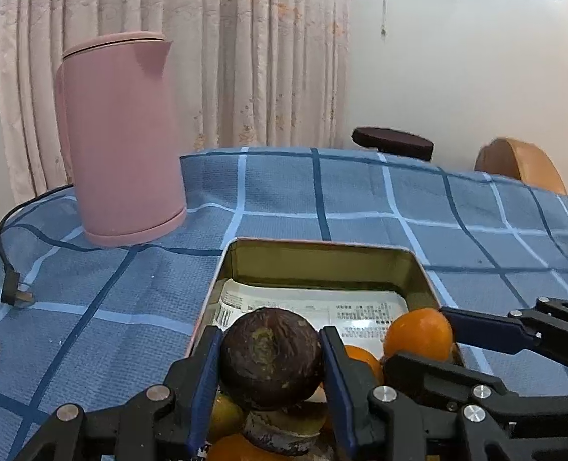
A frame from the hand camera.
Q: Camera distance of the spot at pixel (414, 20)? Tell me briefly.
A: Its depth is about 1974 mm.
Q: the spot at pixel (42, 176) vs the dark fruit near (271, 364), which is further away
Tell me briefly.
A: That's the spot at pixel (42, 176).
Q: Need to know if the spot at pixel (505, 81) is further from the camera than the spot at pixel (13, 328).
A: Yes
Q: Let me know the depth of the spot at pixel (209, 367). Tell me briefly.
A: Depth: 89 mm.
